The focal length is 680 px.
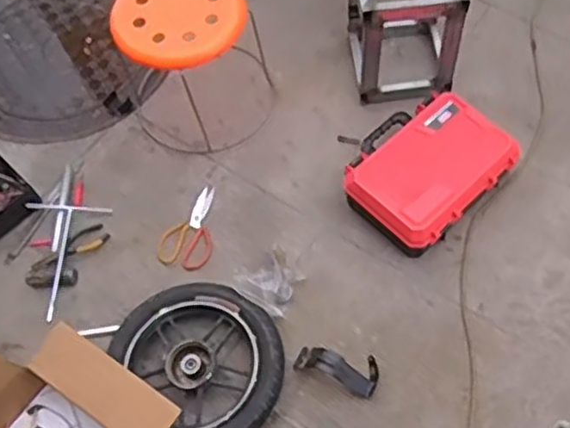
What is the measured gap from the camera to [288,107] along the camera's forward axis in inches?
71.83

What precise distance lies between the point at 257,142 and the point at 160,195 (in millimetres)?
271

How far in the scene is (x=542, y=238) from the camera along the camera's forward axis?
60.82 inches

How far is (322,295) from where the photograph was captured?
1573 millimetres

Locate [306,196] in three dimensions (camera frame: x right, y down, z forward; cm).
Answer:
(5.5, -4.1, 166.4)

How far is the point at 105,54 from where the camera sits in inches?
74.25

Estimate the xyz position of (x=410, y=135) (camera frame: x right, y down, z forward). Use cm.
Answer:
(29.5, -18.4, 158.7)

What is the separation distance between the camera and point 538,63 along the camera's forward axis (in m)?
1.744

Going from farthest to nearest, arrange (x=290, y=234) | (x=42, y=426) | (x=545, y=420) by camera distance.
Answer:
(x=290, y=234), (x=42, y=426), (x=545, y=420)

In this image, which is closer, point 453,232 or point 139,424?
point 139,424

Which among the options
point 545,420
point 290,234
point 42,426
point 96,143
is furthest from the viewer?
point 96,143

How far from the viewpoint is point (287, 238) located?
163.5 cm

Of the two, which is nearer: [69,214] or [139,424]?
[139,424]

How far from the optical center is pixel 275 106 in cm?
182.9

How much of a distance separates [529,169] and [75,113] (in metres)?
1.172

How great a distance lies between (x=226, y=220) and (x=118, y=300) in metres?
0.305

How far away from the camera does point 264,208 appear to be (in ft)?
5.516

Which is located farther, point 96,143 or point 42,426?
point 96,143

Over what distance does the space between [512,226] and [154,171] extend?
886mm

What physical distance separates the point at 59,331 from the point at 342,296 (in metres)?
0.602

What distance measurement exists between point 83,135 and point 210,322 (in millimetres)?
653

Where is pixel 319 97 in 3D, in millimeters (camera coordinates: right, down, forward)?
(92, -306, 1816)

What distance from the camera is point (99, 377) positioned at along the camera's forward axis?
135.9 cm
